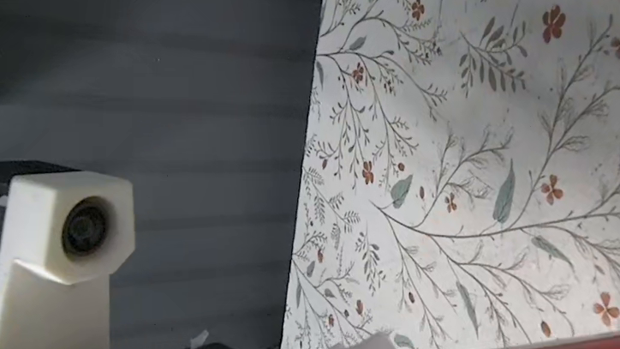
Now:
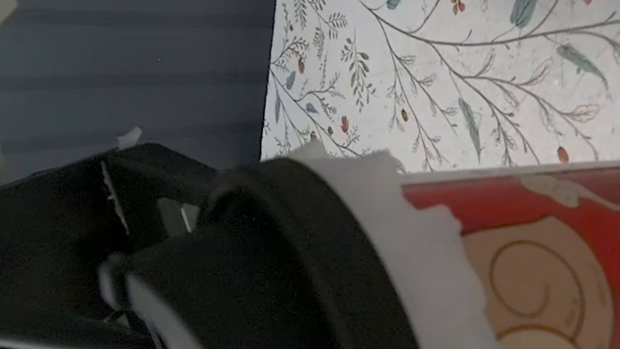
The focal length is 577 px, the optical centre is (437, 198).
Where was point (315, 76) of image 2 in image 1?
[333, 265]
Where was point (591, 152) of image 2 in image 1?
[567, 324]
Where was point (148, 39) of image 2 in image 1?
[188, 240]
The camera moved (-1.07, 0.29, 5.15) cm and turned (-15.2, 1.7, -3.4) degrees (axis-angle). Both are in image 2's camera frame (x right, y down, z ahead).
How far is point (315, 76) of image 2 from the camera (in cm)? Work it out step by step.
Match in image 1: (333, 265)
Lens distortion: small, but non-square pixels can throw off triangulation
Depth by eye ≈ 45.1 cm
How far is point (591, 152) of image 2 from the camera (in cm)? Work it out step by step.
Match in image 1: (567, 324)
Lens distortion: small, but non-square pixels can throw off triangulation
Depth by eye ≈ 25.0 cm
